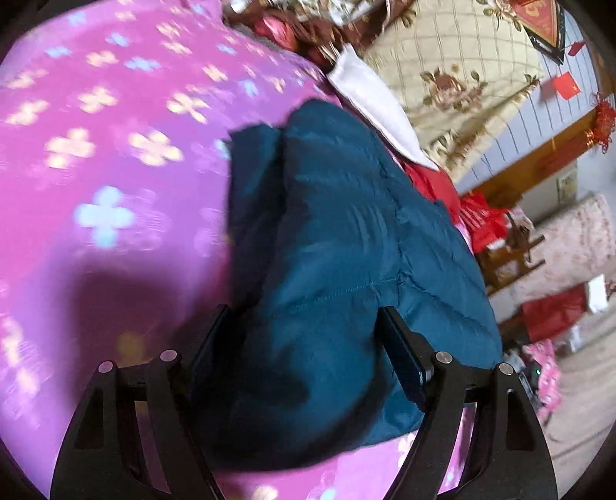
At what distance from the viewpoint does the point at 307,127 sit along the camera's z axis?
0.167 meters

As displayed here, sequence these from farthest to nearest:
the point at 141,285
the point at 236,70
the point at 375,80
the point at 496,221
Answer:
the point at 496,221 → the point at 375,80 → the point at 236,70 → the point at 141,285

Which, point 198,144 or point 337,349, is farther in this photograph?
point 198,144

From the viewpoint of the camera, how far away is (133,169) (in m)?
0.128

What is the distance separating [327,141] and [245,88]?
0.643 feet

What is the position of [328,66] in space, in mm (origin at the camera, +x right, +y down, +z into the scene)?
(76, -602, 598)

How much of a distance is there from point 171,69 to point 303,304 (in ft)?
0.993

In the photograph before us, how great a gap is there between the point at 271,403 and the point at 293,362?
1.8 centimetres

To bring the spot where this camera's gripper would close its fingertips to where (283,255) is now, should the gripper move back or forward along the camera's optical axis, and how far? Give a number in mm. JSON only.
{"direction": "back", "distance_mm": 33}

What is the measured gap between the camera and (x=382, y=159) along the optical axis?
0.209 meters

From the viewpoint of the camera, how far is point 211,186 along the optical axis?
16.8 cm

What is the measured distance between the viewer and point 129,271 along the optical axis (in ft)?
0.351

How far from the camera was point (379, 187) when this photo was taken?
0.161m

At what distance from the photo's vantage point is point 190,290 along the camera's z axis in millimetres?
128

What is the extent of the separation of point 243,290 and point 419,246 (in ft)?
0.414

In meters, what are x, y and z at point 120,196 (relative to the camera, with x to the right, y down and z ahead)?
(-0.119, -0.036, 0.116)

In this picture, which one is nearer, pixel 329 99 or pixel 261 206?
pixel 261 206

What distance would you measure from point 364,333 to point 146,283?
0.118 metres

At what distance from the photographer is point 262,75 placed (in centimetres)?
31.7

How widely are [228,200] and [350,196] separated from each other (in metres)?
0.096

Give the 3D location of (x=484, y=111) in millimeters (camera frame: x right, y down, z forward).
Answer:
(798, -623, 682)

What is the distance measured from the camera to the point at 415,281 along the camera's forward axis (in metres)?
0.143

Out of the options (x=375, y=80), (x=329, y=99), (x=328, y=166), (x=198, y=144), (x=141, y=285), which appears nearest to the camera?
(x=141, y=285)

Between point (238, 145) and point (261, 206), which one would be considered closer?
point (261, 206)

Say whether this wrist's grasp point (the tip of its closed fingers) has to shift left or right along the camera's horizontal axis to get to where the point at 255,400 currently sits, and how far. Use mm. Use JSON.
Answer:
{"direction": "left", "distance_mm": 18}

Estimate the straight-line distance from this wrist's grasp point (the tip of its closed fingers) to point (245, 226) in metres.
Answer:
0.072

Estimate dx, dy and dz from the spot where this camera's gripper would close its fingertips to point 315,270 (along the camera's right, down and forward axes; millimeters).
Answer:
(4, -27, -36)
